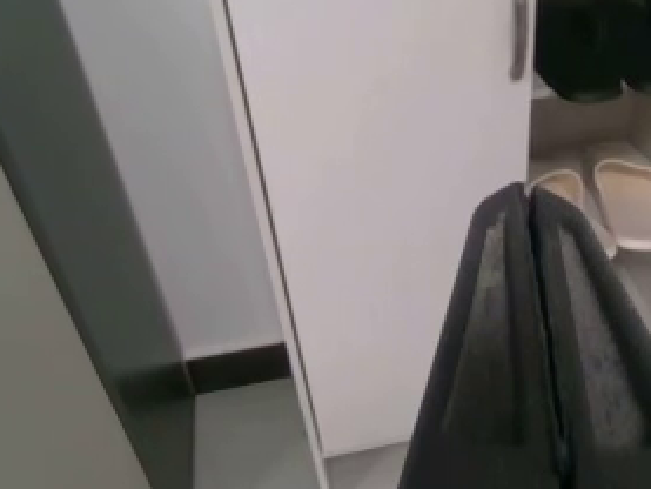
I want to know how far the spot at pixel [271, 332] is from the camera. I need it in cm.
Its depth is about 119.8cm.

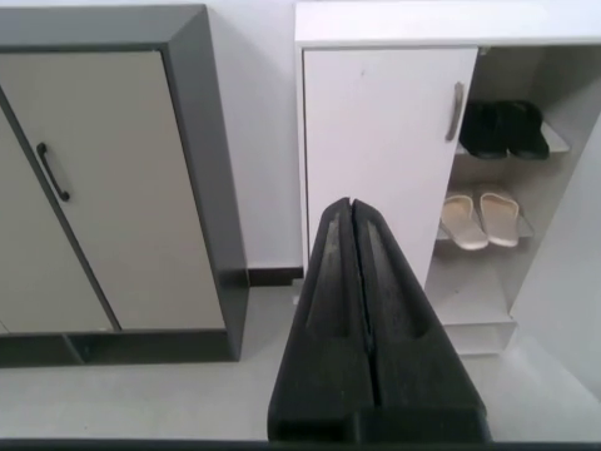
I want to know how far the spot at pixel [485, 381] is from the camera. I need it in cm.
Its depth is about 98.2cm.

